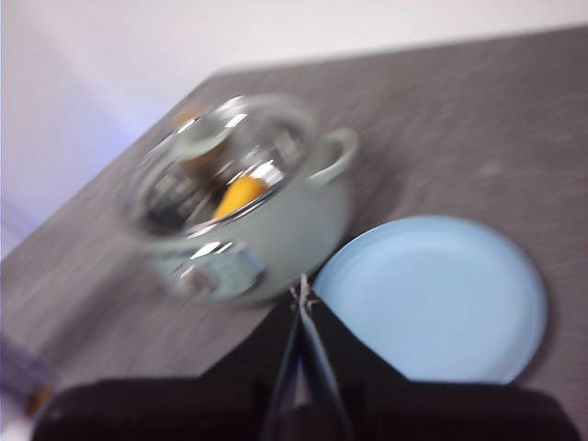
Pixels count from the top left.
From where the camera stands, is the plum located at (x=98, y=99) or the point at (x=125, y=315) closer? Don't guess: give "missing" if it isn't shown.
missing
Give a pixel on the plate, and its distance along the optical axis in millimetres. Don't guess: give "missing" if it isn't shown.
(x=441, y=298), 380 millimetres
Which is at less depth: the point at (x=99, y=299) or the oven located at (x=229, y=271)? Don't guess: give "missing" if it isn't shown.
missing
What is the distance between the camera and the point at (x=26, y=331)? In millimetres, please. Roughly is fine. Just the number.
583
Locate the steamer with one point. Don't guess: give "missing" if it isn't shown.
(x=277, y=231)
